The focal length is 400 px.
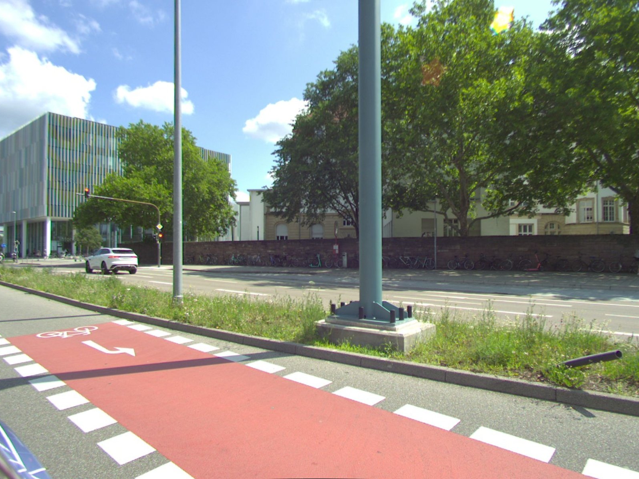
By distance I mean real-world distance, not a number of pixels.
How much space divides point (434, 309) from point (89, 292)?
924cm

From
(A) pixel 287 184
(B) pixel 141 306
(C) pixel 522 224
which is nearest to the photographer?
(B) pixel 141 306

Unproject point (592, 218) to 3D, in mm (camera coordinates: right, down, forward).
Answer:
(32514, -2461, 47300)

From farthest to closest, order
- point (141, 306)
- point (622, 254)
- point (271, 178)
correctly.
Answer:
point (271, 178) > point (622, 254) > point (141, 306)

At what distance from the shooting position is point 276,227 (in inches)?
2052

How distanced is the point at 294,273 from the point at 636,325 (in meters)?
21.7

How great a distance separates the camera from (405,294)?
49.6ft

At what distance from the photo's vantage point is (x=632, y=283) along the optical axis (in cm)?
1694

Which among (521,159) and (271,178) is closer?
(521,159)

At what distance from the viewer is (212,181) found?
4479 centimetres

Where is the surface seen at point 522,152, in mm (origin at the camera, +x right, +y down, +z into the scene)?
(11010, -4569, 21524)

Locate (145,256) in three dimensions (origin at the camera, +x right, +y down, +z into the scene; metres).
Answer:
(-19.96, 1.83, 45.70)

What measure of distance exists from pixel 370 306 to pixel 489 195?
2991 cm

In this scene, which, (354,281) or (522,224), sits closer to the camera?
(354,281)

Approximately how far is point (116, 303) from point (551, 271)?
24.3m

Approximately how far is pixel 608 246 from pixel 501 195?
8930 millimetres

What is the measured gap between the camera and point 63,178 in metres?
79.9

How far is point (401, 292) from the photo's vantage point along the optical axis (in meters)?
16.0

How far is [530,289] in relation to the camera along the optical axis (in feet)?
55.1

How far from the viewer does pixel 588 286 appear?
1637 centimetres

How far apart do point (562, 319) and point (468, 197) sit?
19269 millimetres

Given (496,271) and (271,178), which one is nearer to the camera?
(496,271)

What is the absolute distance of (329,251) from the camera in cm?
3166
